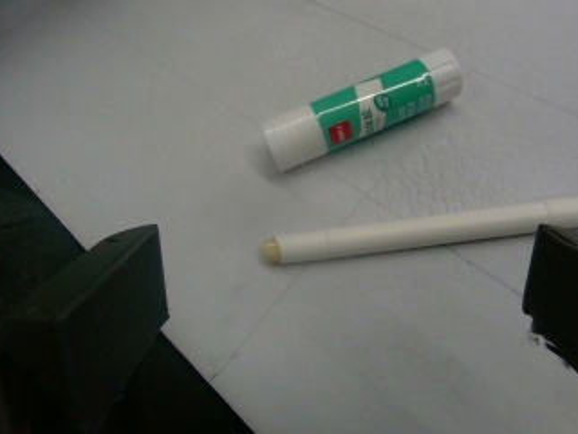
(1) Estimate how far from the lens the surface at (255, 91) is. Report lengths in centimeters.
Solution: 23.1
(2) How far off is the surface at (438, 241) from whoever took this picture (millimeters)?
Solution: 166
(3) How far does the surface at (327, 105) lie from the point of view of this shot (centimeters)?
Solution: 18.3
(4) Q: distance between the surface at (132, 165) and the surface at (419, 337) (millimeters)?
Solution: 177
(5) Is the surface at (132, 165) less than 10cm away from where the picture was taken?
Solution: No
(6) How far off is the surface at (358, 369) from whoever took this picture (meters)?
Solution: 0.158
